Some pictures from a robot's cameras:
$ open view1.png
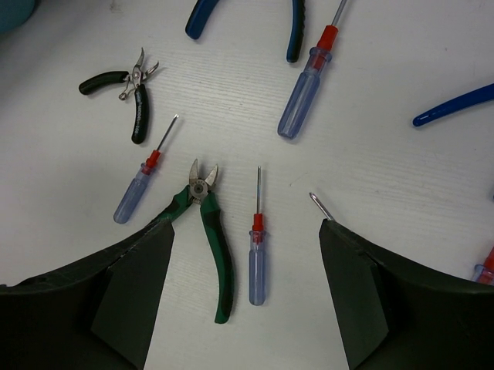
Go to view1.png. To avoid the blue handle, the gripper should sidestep left.
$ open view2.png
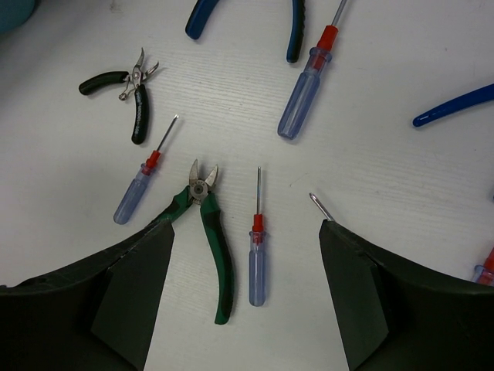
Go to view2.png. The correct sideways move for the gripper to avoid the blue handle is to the left.
